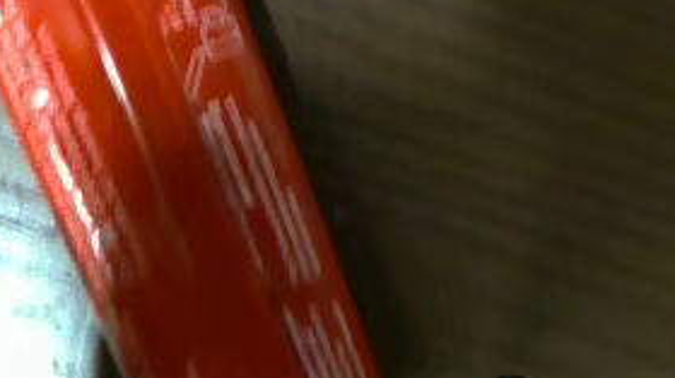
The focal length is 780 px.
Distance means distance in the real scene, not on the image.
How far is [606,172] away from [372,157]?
3.0 centimetres

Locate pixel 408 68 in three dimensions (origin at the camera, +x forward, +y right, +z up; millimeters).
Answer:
(97, 8, 15)

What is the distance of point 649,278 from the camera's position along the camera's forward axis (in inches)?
4.19

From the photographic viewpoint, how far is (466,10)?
3.78 inches

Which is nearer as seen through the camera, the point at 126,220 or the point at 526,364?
the point at 126,220

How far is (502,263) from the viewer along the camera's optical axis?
103mm

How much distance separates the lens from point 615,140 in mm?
102

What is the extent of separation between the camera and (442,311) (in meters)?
0.104

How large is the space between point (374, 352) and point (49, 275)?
0.142 ft

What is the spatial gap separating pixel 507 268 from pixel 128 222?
1.94 inches

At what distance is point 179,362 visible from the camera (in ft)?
0.287

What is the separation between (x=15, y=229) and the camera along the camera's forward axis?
95mm

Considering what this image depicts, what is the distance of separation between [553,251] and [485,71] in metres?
0.025

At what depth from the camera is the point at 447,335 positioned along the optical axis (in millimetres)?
105

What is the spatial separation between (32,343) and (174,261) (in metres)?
0.028

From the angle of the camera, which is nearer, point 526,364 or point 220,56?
point 220,56

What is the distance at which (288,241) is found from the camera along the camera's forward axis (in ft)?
0.290

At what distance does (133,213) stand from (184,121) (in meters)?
0.011

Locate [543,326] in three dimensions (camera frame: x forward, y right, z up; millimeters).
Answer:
(106, 27, -18)

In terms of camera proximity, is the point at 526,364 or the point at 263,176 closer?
the point at 263,176

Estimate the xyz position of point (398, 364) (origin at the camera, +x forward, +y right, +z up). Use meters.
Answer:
(0.105, 0.008, -0.023)
